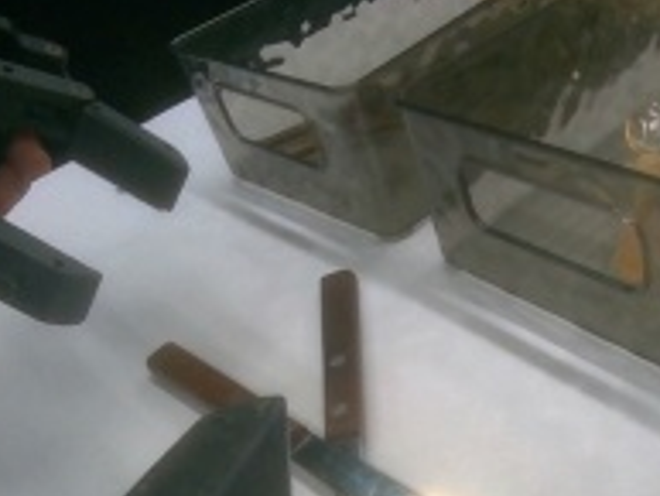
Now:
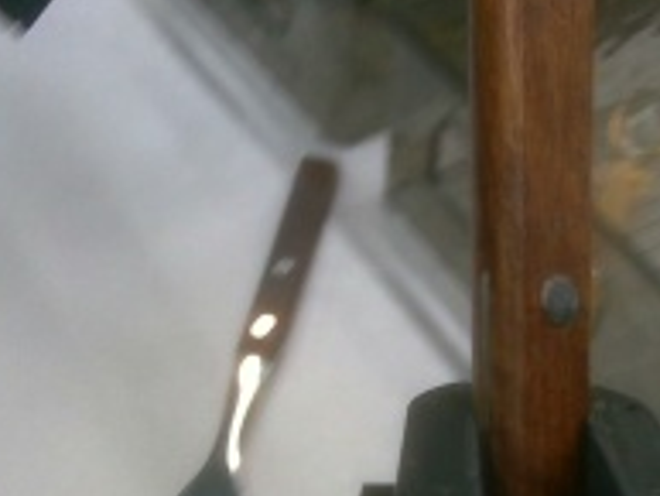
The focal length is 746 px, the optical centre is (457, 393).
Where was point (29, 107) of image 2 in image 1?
[150, 301]
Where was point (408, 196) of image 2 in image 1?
[463, 254]
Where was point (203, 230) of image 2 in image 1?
[303, 338]
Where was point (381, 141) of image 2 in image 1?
[429, 222]
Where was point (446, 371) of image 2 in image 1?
[540, 373]
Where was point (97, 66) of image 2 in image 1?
[194, 256]
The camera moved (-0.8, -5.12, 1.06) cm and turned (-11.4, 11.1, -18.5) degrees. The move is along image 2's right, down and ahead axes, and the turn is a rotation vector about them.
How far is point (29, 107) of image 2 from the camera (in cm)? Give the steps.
Same point in image 1: (150, 301)
Lens distortion: small
With the camera's turn undone = (150, 301) rotated by (11.4, -11.1, 18.5) degrees = (21, -9)
Shift in y = -9 − 107 = -116 px
Pixels from centre = -9 − 393 = -402 px
Depth = (focal length × move down − pixels from centre × move ahead) / shift = (746 × (-5.12) − (-402) × 1.06) / (-116) = (-3819.52 − (-426.12)) / (-116) = -3393.4 / (-116) = 29.3 cm
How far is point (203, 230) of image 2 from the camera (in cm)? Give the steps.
Same point in image 1: (303, 338)
Lens distortion: small
With the camera's turn undone = (303, 338) rotated by (11.4, -11.1, 18.5) degrees = (190, 102)
Shift in y = 102 − 230 = -128 px
Pixels from centre = 102 − 393 = -291 px
Depth = (focal length × move down − pixels from centre × move ahead) / shift = (746 × (-5.12) − (-291) × 1.06) / (-128) = (-3819.52 − (-308.46)) / (-128) = -3511.06 / (-128) = 27.4 cm
